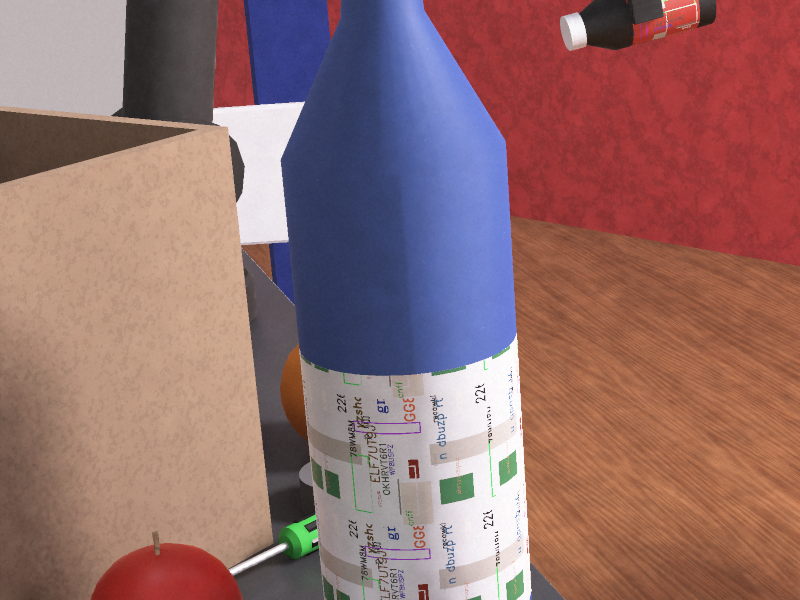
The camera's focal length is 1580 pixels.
Q1. Does the bottle at pixel (619, 28) fall at a range of less than 260 centimeters from the camera? True or false?
A1. True

Q2. What's the z-distance of the spot at (747, 263) from the camera (centimeters)? Number only.
A2. 431.5

Q3. Tell me how far into the scene the spot at (718, 322) sits, measured from the camera. In centimeters, please. Number only.
A3. 386.3

